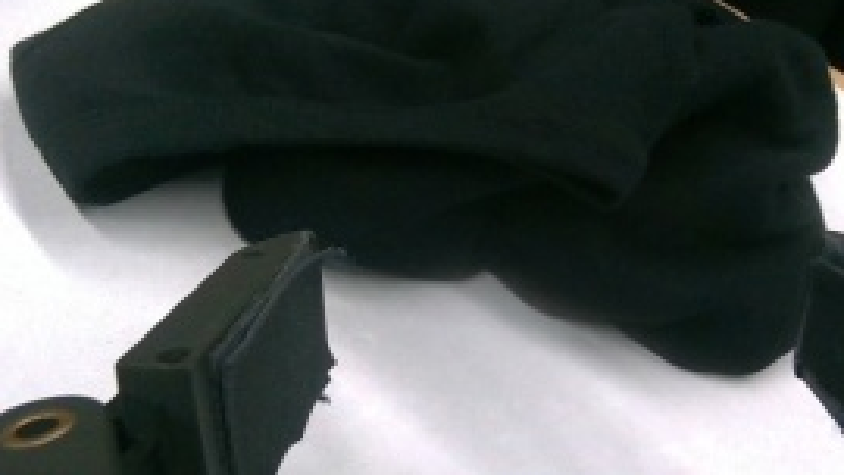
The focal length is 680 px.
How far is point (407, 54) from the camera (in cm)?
18.2
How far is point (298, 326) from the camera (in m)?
0.089
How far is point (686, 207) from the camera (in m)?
0.180
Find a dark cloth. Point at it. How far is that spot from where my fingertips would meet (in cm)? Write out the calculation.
Where the fingertips would meet: pixel (562, 292), depth ≈ 11.2 cm
Dark cloth: pixel (482, 107), depth ≈ 15.9 cm
Ahead = object depth - fingertip depth = 15.9 - 11.2 = 4.7 cm
Right of the fingertips ≈ -1.5 cm
Down from the fingertips ≈ -4.0 cm
Distance = √(ahead² + right² + down²) = √(4.7² + (-1.5)² + (-4.0)²) = 6.4 cm
